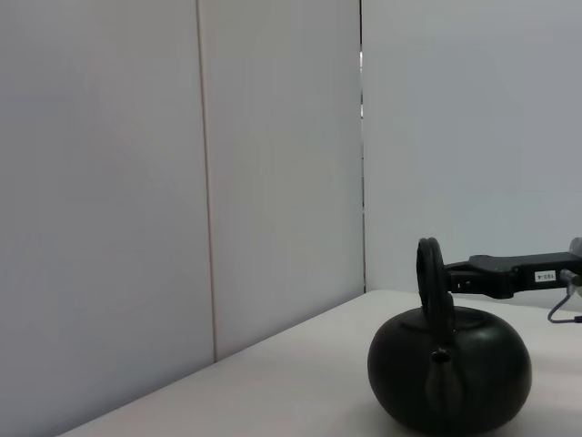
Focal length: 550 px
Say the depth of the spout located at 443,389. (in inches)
about 16.8 inches
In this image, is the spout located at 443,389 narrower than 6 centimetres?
yes
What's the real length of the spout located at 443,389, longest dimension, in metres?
about 0.048 metres
